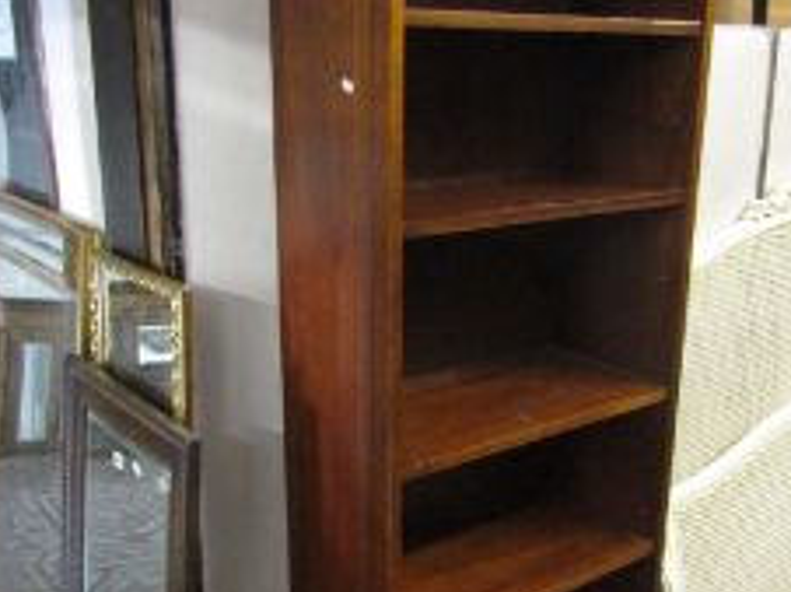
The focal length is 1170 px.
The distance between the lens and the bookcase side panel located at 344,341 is 1.90 m.
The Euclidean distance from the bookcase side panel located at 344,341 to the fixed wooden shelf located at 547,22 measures 0.60 m.
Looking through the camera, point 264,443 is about 2.33 m away.
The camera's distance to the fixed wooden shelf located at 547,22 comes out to 1.85 m.
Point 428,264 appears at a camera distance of 2.26 m.
